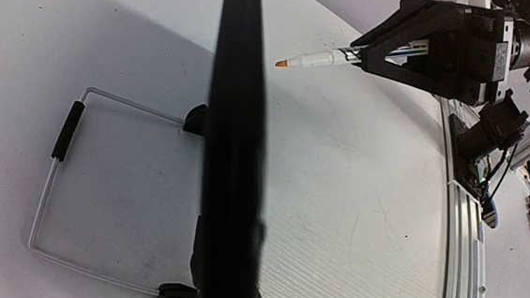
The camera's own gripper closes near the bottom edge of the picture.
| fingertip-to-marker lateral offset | 6.3 cm right |
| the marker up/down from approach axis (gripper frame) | 4.7 cm up |
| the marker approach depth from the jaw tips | 11.8 cm |
